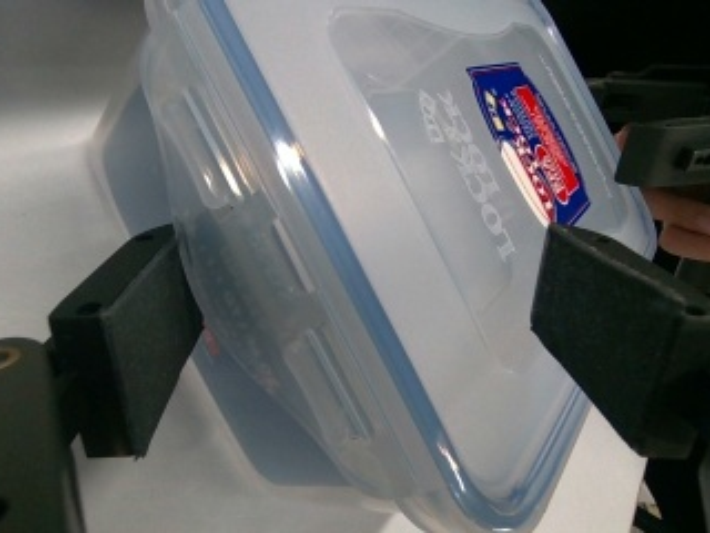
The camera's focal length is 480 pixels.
> I'd like to know how much farther the spot at pixel (x=78, y=203) is than the spot at pixel (x=313, y=223) from where the camera is.
Options: 0.043 m | 0.009 m | 0.020 m | 0.004 m
0.043 m
> What is the depth separation between the spot at pixel (x=12, y=511) and the spot at pixel (x=311, y=232), the farther of the two?
Options: 0.034 m | 0.056 m
0.034 m
> The spot at pixel (x=467, y=56) or the spot at pixel (x=642, y=185): which one is farther away from the camera?
Options: the spot at pixel (x=467, y=56) | the spot at pixel (x=642, y=185)
the spot at pixel (x=642, y=185)
> Range to the spot at pixel (x=61, y=63)?
Options: 0.251 m | 0.127 m
0.127 m
> Please determine how far apart the spot at pixel (x=313, y=223) and the spot at pixel (x=78, y=203) are.
Options: 0.431 m | 0.136 m | 0.242 m | 0.077 m
0.077 m
